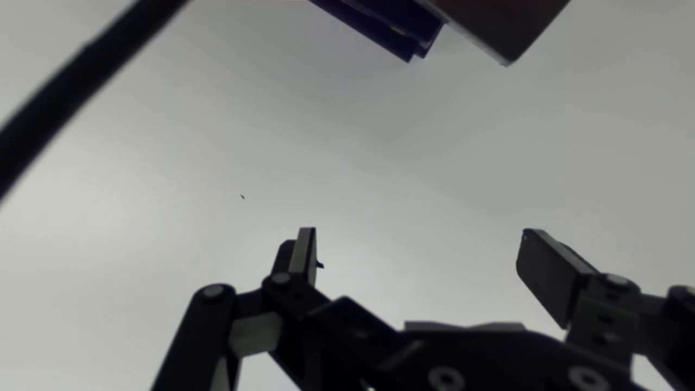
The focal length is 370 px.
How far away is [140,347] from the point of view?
0.37 m

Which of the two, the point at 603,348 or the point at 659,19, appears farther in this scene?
the point at 659,19

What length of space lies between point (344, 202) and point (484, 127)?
4.60 inches

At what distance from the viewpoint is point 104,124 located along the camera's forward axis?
0.999 feet

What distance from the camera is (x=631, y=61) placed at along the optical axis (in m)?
0.24

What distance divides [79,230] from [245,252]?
0.522 ft

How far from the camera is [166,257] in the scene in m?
0.34

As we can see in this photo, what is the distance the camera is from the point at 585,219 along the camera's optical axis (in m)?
0.27

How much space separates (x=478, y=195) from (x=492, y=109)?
0.06m

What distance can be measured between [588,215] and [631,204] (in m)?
0.03

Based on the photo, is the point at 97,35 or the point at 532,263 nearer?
the point at 532,263

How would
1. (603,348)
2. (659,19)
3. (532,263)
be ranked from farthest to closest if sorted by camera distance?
1. (659,19)
2. (532,263)
3. (603,348)

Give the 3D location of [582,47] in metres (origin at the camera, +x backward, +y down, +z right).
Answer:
(-0.238, -0.094, 0.154)

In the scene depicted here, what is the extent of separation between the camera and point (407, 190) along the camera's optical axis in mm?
284

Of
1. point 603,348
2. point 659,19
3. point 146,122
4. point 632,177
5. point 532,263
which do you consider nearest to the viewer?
point 603,348

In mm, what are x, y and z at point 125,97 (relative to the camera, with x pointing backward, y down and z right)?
(-294, -77, -172)

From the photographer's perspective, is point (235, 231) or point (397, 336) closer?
point (397, 336)

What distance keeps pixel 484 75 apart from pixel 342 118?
0.10m

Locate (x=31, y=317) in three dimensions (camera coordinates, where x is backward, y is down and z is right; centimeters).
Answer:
(-38.3, 12.6, -32.0)

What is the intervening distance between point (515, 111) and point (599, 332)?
7.90 inches

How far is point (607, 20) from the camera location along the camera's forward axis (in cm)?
23.2

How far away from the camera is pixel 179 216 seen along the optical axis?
1.051 ft

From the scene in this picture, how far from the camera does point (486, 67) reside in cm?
25.0
